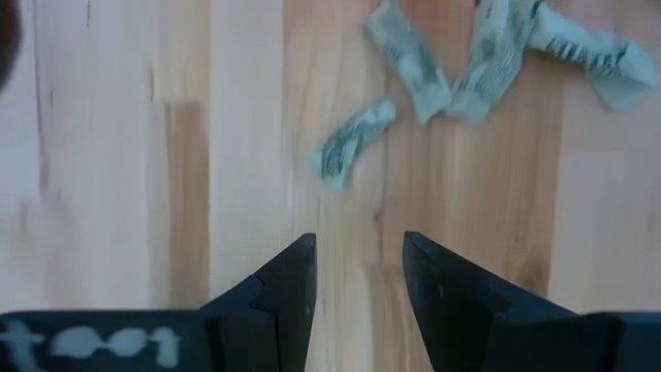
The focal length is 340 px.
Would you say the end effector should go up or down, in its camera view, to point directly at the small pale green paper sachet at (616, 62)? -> It has to go up to point at the small pale green paper sachet at (616, 62).
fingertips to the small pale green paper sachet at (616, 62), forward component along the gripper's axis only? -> Estimated 4.2 cm.
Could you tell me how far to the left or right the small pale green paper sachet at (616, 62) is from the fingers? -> 10.0 cm to the right.
